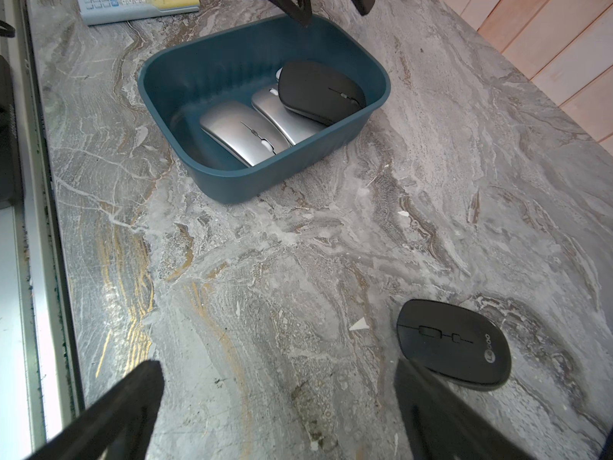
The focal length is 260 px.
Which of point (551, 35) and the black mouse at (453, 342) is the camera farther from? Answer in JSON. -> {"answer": "point (551, 35)"}
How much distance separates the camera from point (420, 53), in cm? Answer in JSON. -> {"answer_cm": 44.8}
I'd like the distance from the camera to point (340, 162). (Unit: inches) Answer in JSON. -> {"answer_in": 12.5}
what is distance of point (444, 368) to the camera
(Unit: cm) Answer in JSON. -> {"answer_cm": 22.2}
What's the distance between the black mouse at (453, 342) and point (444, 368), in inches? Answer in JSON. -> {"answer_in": 0.9}
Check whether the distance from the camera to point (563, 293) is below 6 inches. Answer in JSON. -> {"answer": false}
